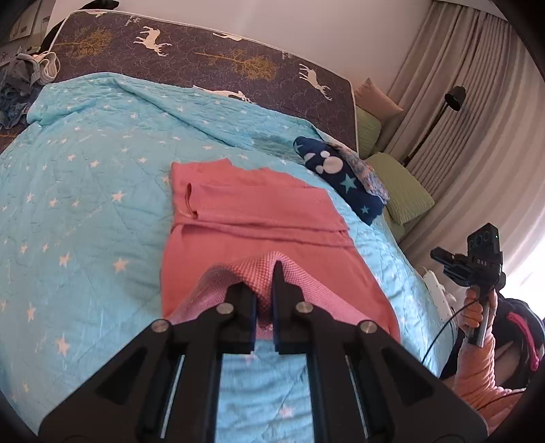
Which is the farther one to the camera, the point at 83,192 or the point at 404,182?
the point at 404,182

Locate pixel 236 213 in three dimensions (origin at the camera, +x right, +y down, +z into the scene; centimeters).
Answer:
(-4.8, -0.3, 35.7)

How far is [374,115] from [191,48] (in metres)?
1.281

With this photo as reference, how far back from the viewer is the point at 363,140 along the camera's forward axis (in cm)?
128.2

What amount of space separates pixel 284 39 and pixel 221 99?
0.736m

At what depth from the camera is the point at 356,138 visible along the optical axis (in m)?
1.163

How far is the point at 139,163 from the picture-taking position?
1.235 ft

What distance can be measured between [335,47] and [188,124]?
1185 mm

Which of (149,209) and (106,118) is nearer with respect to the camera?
(149,209)

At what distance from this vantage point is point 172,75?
29.38 inches

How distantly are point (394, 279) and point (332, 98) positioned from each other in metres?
1.114

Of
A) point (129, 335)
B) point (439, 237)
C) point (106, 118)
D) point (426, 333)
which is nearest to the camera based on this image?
point (129, 335)

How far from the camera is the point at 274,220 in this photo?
1.258ft

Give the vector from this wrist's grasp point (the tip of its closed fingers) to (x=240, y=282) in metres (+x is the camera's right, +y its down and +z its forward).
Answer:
(-0.011, -0.002, -0.033)

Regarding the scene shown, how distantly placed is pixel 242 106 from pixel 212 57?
38.8cm

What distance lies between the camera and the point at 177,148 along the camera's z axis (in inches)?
18.40

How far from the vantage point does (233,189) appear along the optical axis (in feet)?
1.320

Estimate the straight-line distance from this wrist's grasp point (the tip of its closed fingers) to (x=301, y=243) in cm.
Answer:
25.5

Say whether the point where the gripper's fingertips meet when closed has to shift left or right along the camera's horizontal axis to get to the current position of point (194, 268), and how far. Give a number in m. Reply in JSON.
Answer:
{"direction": "left", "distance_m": 0.090}

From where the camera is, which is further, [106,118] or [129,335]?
[106,118]

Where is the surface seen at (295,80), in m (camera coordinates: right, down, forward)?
(0.179, -0.767, 1.013)

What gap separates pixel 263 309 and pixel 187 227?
24.0 cm

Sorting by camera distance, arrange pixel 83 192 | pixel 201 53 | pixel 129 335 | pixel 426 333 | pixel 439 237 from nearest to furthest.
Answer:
pixel 129 335 < pixel 83 192 < pixel 426 333 < pixel 201 53 < pixel 439 237

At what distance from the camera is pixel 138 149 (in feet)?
1.363

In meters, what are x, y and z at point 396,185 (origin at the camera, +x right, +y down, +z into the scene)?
(0.782, -0.171, 1.058)

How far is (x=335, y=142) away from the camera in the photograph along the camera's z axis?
104.0cm

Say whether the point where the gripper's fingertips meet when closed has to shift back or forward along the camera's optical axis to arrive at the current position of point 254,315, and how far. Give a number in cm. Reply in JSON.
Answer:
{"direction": "back", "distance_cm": 5.4}
